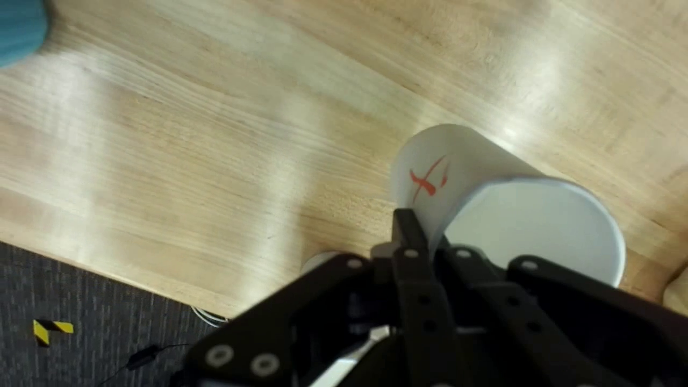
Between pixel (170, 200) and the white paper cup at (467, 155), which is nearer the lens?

The white paper cup at (467, 155).

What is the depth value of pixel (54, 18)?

About 22.6 cm.

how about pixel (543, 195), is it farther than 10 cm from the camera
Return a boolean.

True

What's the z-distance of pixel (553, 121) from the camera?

About 26.5 cm.

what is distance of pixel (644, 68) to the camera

About 25.1 cm.

